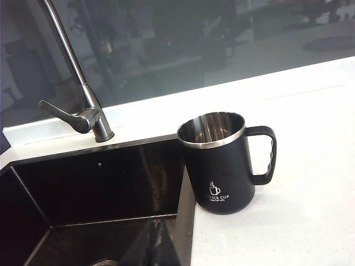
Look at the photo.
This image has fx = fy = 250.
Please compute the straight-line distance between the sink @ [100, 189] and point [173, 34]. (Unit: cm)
39.9
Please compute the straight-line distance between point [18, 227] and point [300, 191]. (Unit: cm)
61.7
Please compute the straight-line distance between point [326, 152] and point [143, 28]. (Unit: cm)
44.9
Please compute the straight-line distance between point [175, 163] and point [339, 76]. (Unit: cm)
40.6
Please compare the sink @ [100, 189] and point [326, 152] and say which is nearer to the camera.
point [326, 152]
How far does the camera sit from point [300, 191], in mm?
325
